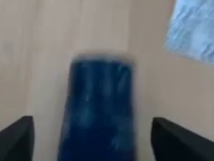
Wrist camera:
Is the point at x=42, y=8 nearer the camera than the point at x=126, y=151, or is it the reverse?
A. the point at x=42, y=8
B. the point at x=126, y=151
B
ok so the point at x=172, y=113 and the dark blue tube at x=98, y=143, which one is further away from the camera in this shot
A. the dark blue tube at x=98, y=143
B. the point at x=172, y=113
B
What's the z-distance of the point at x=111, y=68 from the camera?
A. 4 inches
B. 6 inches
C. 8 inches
A
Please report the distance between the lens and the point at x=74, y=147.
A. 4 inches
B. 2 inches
A
